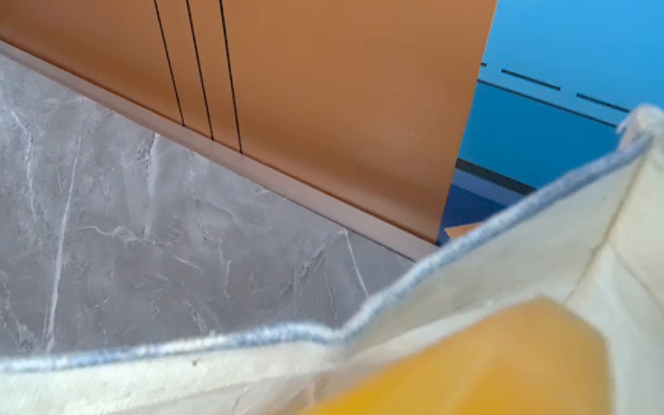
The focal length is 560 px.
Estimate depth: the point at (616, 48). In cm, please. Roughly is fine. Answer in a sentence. The distance between the lens and the point at (616, 48) is 32 centimeters.
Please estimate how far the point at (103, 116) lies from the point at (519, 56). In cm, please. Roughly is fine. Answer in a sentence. From the point at (103, 116) to the point at (519, 56) it is 40 centimeters.
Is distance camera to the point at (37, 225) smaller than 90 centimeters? yes
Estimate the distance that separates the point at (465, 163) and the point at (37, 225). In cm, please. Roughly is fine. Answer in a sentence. A string stretched from the point at (465, 163) to the point at (37, 225) would measure 36 centimeters.
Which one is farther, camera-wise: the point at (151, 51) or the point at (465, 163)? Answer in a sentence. Ranking the point at (151, 51) and the point at (465, 163) by depth, the farther comes out as the point at (151, 51).
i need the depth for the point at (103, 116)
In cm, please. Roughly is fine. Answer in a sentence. From the lens, the point at (103, 116) is about 55 centimeters away.
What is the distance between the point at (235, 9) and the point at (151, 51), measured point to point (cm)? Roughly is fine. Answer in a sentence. Taking depth into account, the point at (235, 9) and the point at (151, 51) are 13 centimeters apart.
